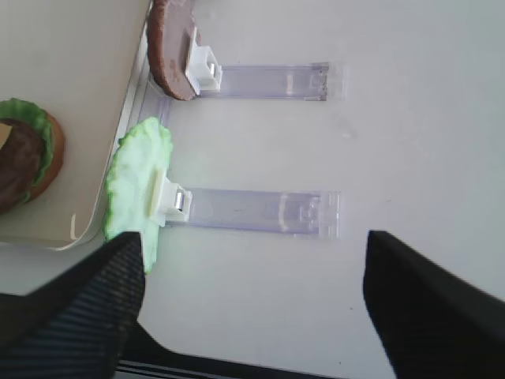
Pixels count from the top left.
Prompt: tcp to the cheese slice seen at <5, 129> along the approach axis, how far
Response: Roughly 225 millimeters

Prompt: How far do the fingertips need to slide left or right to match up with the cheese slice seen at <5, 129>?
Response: Left: 214 millimeters

